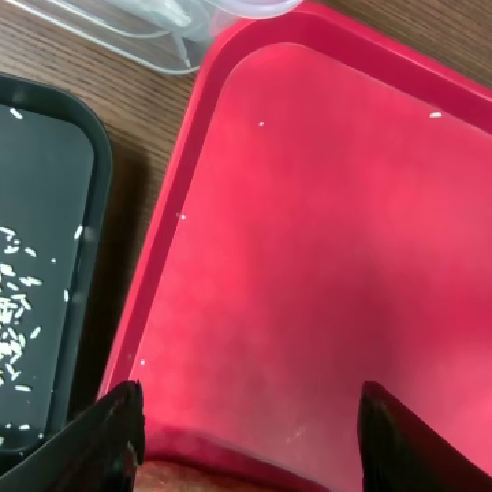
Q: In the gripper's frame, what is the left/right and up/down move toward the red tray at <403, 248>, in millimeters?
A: To center the red tray at <403, 248> on the tool axis, the gripper moves 86 mm to the right and 38 mm down.
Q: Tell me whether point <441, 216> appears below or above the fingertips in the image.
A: Point <441, 216> appears above the fingertips in the image.
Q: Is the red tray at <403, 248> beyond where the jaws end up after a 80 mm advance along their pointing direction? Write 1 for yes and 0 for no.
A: 1
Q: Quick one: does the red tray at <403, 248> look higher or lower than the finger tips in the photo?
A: The red tray at <403, 248> is higher in the photo.
